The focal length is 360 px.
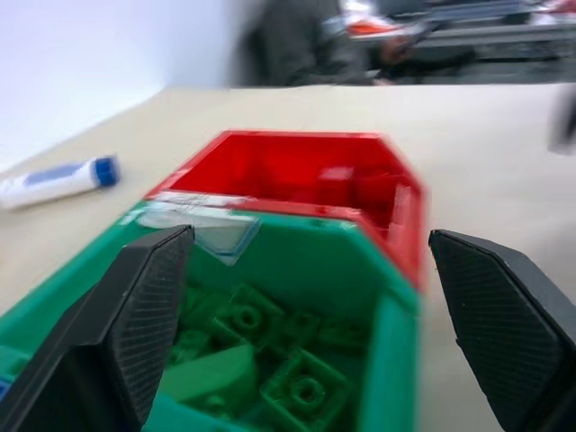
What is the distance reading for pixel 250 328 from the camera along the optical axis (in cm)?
20.7

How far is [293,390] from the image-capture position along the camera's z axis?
0.171 m

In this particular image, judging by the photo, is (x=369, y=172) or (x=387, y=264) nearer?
(x=387, y=264)

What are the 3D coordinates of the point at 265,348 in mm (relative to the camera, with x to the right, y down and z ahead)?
(-12, 75, 203)

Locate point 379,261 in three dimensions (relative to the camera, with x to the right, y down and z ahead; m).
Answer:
(0.045, 0.022, 0.175)

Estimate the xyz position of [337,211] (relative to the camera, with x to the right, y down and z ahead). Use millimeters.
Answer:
(26, -3, 190)

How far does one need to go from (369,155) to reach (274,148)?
81 mm

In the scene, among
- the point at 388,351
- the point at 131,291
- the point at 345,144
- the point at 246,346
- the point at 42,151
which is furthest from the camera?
the point at 42,151

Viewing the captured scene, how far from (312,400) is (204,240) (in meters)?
0.106

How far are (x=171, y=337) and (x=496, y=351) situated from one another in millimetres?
71

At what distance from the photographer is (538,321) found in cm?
6.1

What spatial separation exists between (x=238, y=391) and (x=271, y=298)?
5.9cm

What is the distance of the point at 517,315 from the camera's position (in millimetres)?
66

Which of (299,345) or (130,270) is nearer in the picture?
(130,270)

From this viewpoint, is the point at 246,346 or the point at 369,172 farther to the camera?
the point at 369,172

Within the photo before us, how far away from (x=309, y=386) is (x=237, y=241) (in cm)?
8.6

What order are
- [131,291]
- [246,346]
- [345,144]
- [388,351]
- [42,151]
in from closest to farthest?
[131,291], [388,351], [246,346], [345,144], [42,151]

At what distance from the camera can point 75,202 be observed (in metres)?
0.429

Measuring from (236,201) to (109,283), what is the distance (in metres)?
0.150

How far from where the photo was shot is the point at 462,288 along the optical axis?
86mm

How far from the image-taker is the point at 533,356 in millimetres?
62

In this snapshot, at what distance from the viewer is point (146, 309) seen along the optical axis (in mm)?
70

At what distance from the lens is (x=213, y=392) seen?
168mm
